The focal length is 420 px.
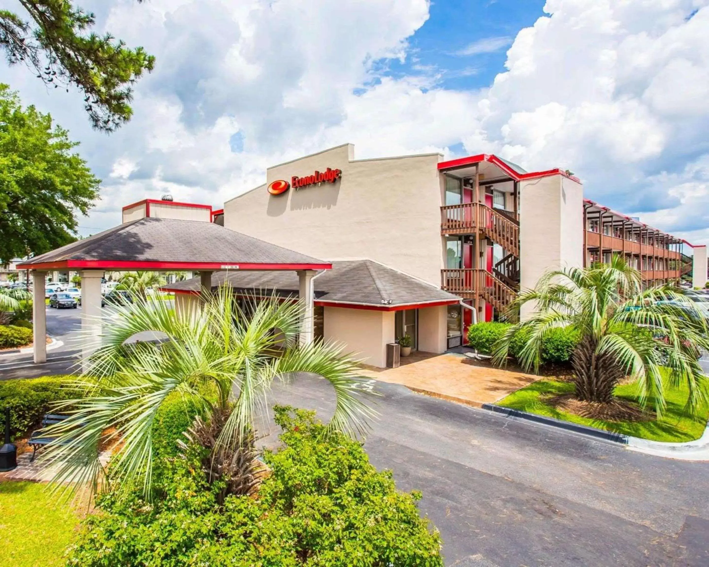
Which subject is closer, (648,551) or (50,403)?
(648,551)

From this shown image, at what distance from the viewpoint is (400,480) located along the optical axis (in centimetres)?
740

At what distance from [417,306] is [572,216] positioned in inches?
321

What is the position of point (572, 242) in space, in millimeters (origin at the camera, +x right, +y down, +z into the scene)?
(9472, -1790, 18062)

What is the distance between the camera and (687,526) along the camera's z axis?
6.11 meters

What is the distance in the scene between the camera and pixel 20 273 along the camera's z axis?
7481 centimetres

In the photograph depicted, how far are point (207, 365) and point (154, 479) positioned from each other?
153cm

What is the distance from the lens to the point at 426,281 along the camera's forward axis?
63.3ft

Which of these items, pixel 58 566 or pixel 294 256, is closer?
pixel 58 566

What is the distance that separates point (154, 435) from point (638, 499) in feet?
25.0

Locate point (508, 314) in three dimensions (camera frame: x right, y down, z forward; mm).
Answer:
(4655, 924, 12539)

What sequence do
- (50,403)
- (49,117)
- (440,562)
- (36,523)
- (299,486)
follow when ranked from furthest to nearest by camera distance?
(49,117)
(50,403)
(36,523)
(299,486)
(440,562)

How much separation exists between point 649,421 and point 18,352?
79.1 ft

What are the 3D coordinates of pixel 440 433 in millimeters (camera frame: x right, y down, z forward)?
(1987, 3470, 9609)

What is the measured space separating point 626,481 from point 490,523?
3.13 metres

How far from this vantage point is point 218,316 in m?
5.75

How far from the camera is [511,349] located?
15750 mm

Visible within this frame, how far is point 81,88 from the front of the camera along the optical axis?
10.1 metres

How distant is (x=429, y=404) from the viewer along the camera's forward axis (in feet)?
38.4

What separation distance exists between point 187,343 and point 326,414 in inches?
258

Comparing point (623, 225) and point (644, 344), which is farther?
point (623, 225)

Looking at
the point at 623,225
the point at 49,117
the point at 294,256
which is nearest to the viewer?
the point at 294,256

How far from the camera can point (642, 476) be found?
25.0 feet
